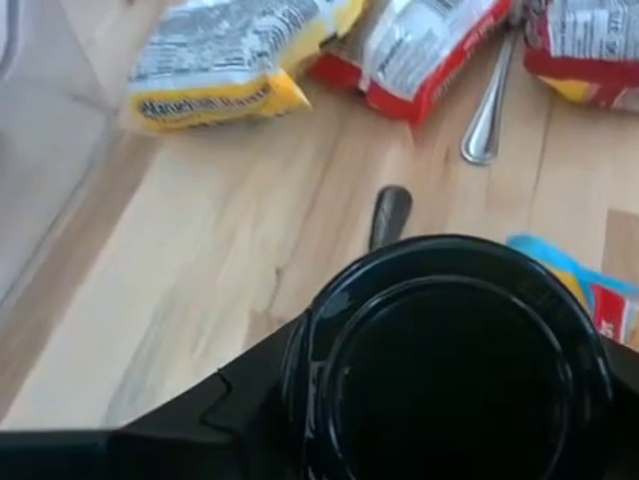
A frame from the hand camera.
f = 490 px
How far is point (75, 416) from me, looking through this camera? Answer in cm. 24.5cm
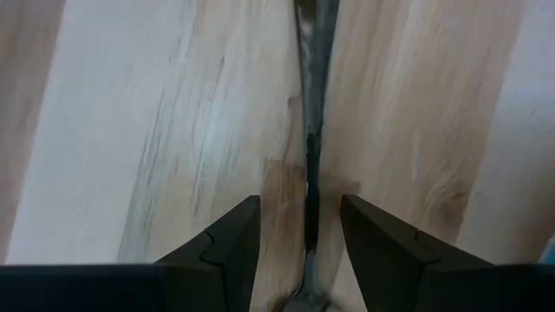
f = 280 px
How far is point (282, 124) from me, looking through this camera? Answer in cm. 11.2cm
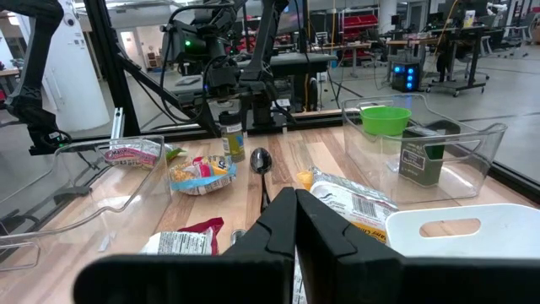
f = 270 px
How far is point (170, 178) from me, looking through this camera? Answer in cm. 44.3cm
